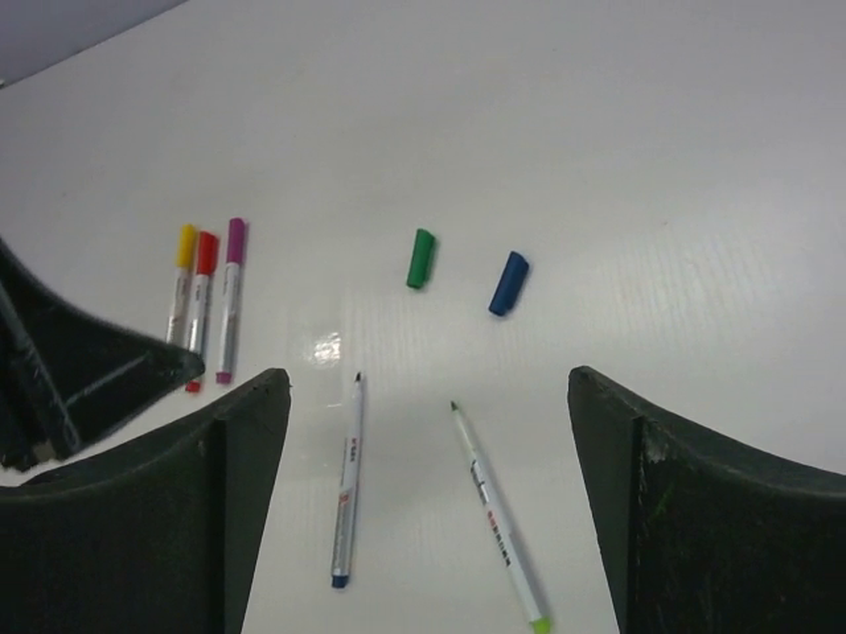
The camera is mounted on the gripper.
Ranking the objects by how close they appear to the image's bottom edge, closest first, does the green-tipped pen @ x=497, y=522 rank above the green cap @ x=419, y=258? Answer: Yes
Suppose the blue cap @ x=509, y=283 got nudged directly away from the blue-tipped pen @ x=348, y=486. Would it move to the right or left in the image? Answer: Right
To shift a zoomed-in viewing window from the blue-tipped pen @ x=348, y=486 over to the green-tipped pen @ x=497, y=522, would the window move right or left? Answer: Right
